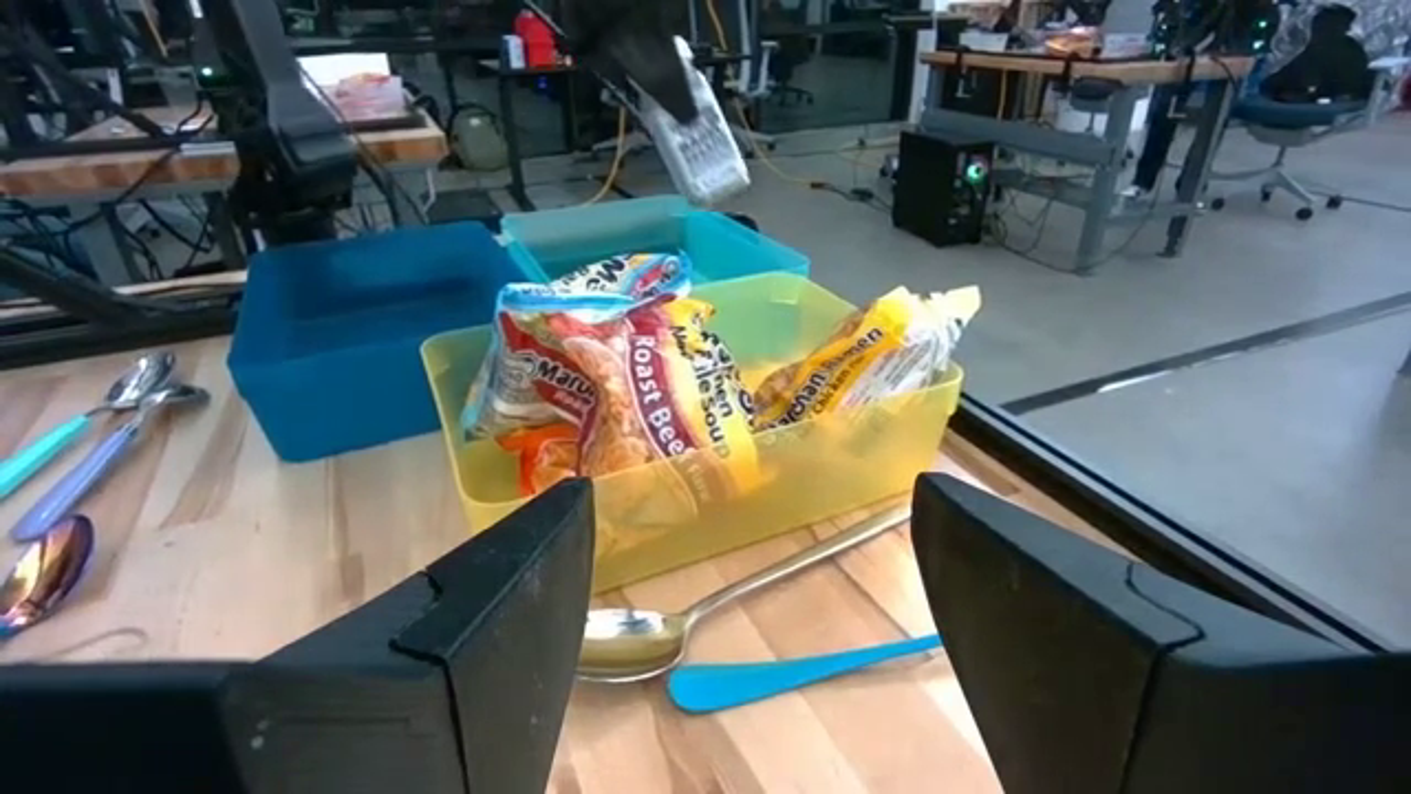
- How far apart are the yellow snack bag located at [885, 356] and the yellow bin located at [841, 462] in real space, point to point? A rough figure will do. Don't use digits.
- Fifty-five millimetres
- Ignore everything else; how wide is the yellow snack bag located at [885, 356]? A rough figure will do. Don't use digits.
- Forty-three millimetres
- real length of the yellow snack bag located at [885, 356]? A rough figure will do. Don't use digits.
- One hundred ten millimetres
